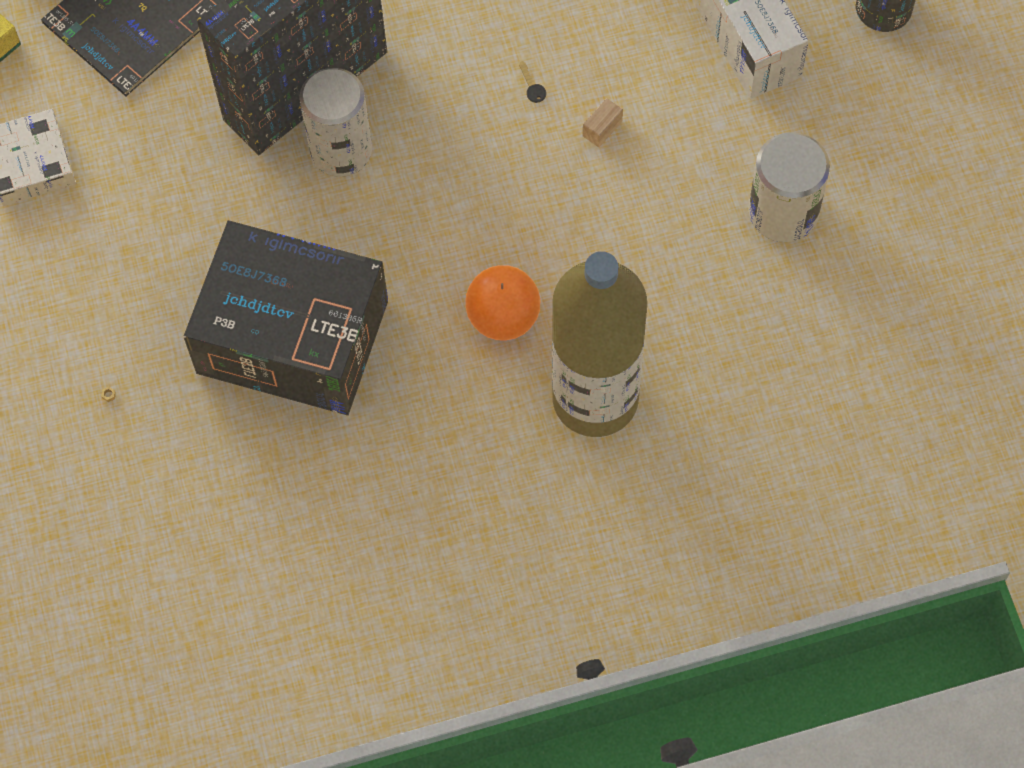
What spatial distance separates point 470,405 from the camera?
8.029ft

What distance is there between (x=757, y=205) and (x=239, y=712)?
731mm

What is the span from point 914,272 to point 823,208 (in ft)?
0.384

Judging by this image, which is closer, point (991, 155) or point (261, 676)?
point (261, 676)

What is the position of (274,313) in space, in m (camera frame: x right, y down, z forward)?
(-0.235, -0.070, 2.383)

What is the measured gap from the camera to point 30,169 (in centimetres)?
252.6

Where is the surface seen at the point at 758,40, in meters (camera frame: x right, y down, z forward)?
(0.257, -0.358, 2.515)

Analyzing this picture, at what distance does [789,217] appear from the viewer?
245.3cm

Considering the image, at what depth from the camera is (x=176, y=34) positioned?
2.606 m

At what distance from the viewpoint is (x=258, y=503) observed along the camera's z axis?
241.1cm

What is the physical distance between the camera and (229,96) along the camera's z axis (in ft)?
8.159

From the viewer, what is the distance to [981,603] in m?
2.295

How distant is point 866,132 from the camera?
2559 millimetres

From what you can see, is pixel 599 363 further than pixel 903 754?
Yes

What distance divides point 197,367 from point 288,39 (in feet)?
1.125

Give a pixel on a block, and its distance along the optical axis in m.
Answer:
(602, 122), 2.537 m

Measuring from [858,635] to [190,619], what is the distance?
2.127 ft

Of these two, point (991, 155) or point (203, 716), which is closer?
point (203, 716)
